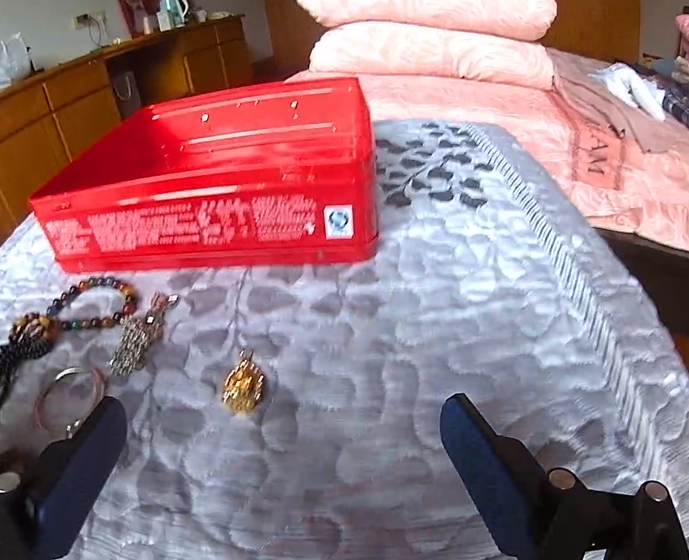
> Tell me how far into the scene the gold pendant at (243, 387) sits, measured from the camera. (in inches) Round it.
7 inches
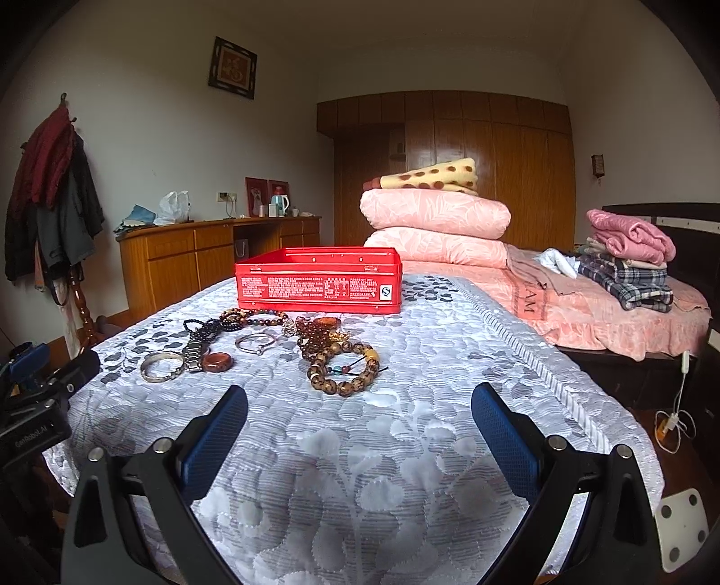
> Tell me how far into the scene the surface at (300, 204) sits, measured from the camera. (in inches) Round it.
138 inches
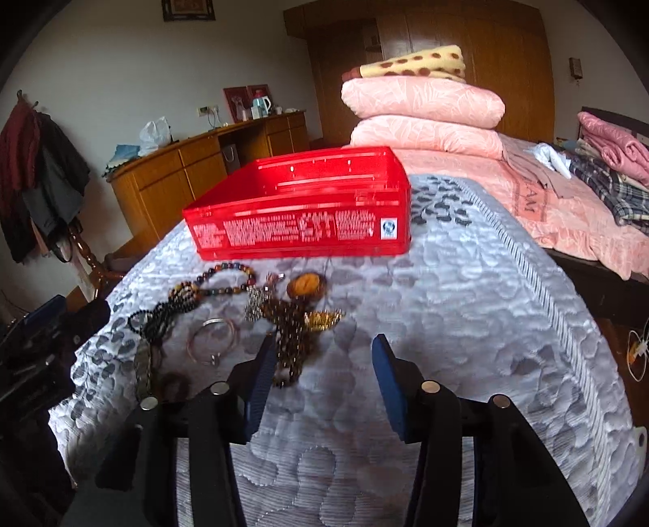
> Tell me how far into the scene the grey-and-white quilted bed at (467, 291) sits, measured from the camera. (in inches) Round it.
7 inches
